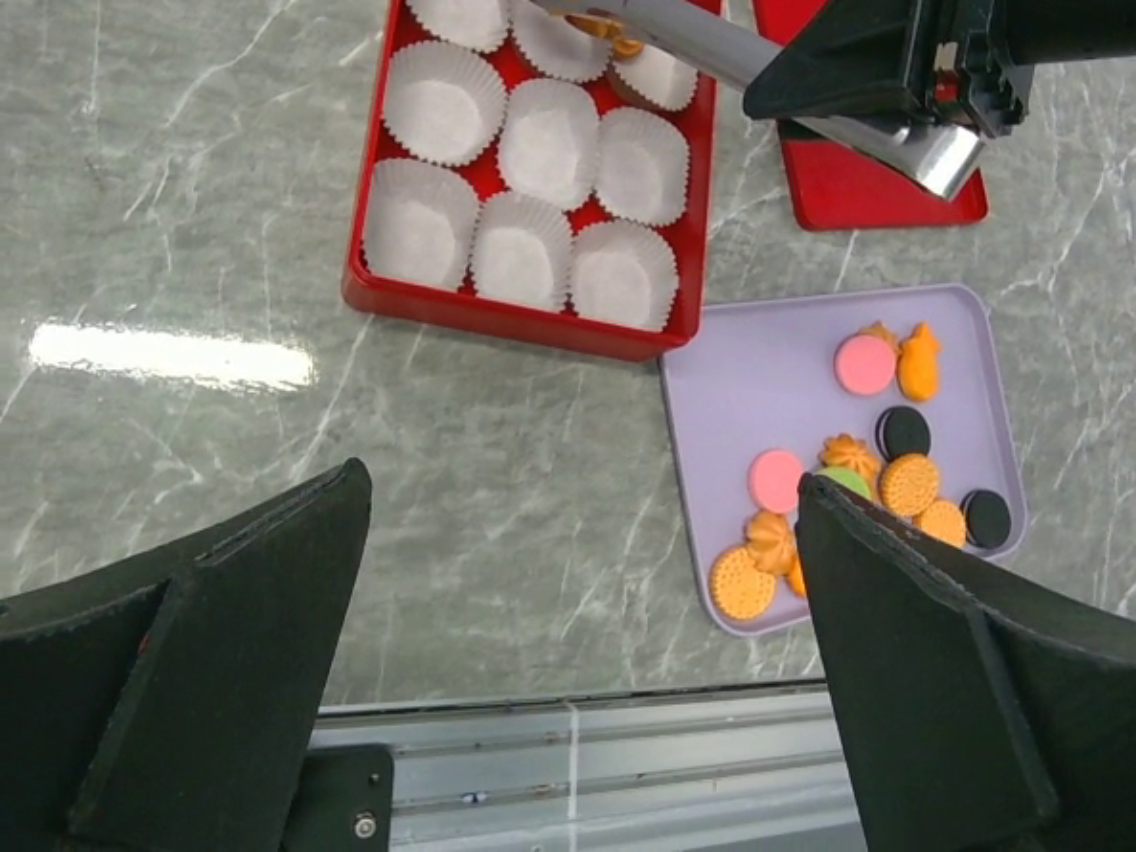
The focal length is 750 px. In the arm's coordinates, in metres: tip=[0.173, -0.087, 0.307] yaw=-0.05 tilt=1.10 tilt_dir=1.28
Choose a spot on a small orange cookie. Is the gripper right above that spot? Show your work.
Small orange cookie: pixel (742, 592)
Spot straight below the gripper: (374, 503)
Offset right in the image: about 0.231 m
Offset up in the image: about -0.053 m
Image right, in the arm's axes = (cos(yaw), sin(yaw)) = (cos(-0.05), sin(-0.05)) = (0.999, -0.050)
Image up, in the arm's axes = (-sin(yaw), cos(yaw)) = (0.050, 0.999)
Move = offset right * image right + offset up * image up = 0.231 * (0.999, -0.050) + (-0.053) * (0.050, 0.999) = (0.228, -0.064) m
New position = tip + move = (0.173, -0.087) + (0.228, -0.064) = (0.401, -0.151) m
Distance to move = sqrt(0.228^2 + (-0.064)^2) = 0.237 m
Lined up (within 0.02 m)? 0.237 >= 0.02, so no
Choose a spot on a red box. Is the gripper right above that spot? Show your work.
Red box: pixel (368, 291)
Spot straight below the gripper: (374, 503)
Offset right in the image: about -0.015 m
Offset up in the image: about 0.108 m
Image right, in the arm's axes = (cos(yaw), sin(yaw)) = (cos(-0.05), sin(-0.05)) = (0.999, -0.050)
Image up, in the arm's axes = (-sin(yaw), cos(yaw)) = (0.050, 0.999)
Move = offset right * image right + offset up * image up = -0.015 * (0.999, -0.050) + 0.108 * (0.050, 0.999) = (-0.010, 0.109) m
New position = tip + move = (0.173, -0.087) + (-0.010, 0.109) = (0.163, 0.022) m
Distance to move = sqrt((-0.010)^2 + 0.109^2) = 0.109 m
Lined up (within 0.02 m)? 0.109 >= 0.02, so no
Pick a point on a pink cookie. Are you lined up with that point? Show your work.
Pink cookie: pixel (776, 470)
Spot straight below the gripper: (374, 503)
Offset right in the image: about 0.264 m
Offset up in the image: about 0.028 m
Image right, in the arm's axes = (cos(yaw), sin(yaw)) = (cos(-0.05), sin(-0.05)) = (0.999, -0.050)
Image up, in the arm's axes = (-sin(yaw), cos(yaw)) = (0.050, 0.999)
Move = offset right * image right + offset up * image up = 0.264 * (0.999, -0.050) + 0.028 * (0.050, 0.999) = (0.265, 0.015) m
New position = tip + move = (0.173, -0.087) + (0.265, 0.015) = (0.438, -0.072) m
Distance to move = sqrt(0.265^2 + 0.015^2) = 0.265 m
Lined up (within 0.02 m)? 0.265 >= 0.02, so no
